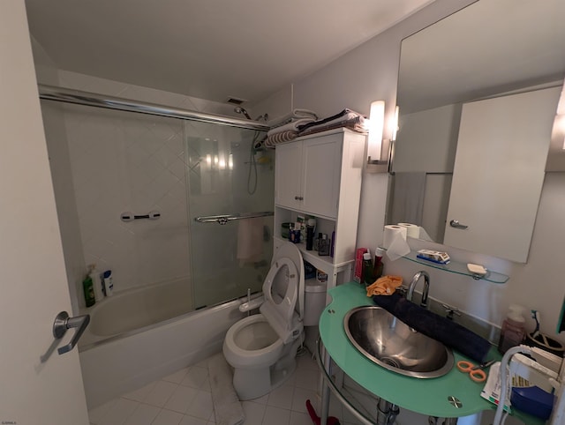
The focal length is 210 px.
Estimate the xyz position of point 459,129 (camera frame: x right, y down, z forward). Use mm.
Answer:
(763, -360, 914)

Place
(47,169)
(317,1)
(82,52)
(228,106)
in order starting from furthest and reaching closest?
(228,106), (82,52), (317,1), (47,169)

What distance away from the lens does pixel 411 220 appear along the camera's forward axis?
1104mm

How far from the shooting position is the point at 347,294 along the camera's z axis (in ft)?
3.93

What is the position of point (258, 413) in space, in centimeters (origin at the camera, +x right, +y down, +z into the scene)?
(-15, 126, 133)

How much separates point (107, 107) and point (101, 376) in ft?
5.51

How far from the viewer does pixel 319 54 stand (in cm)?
137

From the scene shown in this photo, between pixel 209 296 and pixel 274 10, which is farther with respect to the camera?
pixel 209 296

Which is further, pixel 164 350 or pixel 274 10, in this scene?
pixel 164 350

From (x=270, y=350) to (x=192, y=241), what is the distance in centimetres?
102

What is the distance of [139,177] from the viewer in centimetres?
201

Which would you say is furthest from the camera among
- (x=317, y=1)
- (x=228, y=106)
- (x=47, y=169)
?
(x=228, y=106)

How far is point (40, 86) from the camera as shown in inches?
43.4

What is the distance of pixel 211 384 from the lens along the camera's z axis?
4.92ft

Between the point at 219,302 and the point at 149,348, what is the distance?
21.5 inches

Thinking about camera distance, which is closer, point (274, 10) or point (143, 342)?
point (274, 10)

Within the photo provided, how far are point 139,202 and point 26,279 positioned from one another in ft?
5.68

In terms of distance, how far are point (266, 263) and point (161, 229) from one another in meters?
1.13

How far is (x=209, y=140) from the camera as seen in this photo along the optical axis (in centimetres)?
174

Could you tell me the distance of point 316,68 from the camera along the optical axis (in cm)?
155

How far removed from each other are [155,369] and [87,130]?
196 cm

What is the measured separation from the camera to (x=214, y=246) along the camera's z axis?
6.16 ft

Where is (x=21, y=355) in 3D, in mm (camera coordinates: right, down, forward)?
(-580, 319, 471)
